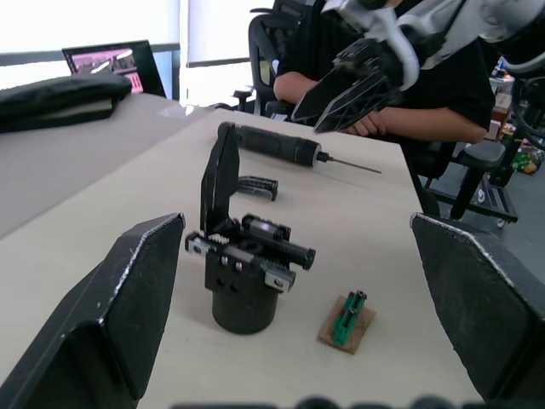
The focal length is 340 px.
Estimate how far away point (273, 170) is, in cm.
48.1
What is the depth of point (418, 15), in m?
0.317
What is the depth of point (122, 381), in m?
0.066
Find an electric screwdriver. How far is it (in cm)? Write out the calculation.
Position in the image: (278, 146)
Edge pixels: (304, 165), (311, 139)
Size in pixels = √((311 − 304)² + (165 − 139)²) = 27 px
Physical size ≈ 4.1 cm
Depth = focal length × physical size / size in pixels = 340 × 4.1 / 27 = 51.6 cm
